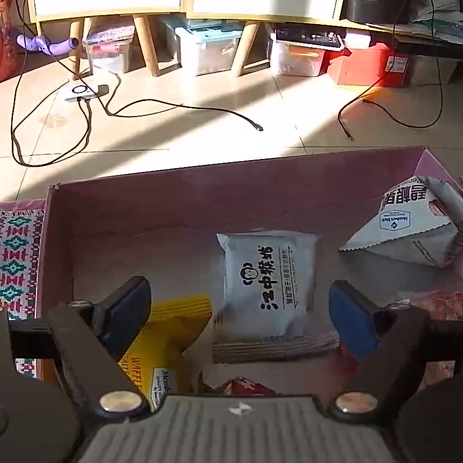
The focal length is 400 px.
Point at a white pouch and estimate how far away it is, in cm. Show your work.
Position in the image: (268, 297)
Edges: (224, 286), (313, 289)
Size in pixels = √((313 - 224)² + (289 - 286)²) = 89 px
Actual size ≈ 4.5 cm
Distance = focal length · actual size / size in pixels = 400 · 4.5 / 89 = 20.2 cm
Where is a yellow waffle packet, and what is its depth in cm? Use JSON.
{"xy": [154, 365], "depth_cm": 13.7}
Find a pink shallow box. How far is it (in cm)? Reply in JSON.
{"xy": [154, 224], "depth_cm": 23.7}
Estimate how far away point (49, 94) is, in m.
0.928
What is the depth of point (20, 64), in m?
1.003
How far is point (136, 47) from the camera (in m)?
1.006
